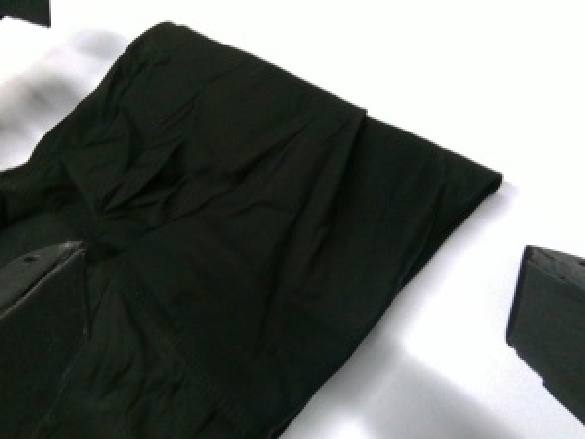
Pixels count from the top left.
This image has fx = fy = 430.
Measured from the camera, the closer of the point at [137, 74] and the fabric @ [212, 232] is the fabric @ [212, 232].
The camera's distance to the point at [526, 408] comes out to 126 mm.
Weighing the point at [141, 24] against the point at [204, 267] for camera distance, the nearer is the point at [204, 267].
Of the two, the point at [360, 416] and the point at [119, 212], the one nearest the camera is the point at [360, 416].
The distance separating the point at [360, 416] and the fabric @ [212, 232] is roughly 89 mm.
Relative to the camera, the point at [240, 30] sits at a depth of 280 mm.
The point at [119, 212] lies at a distance from the point at [141, 24] of about 203 mm.
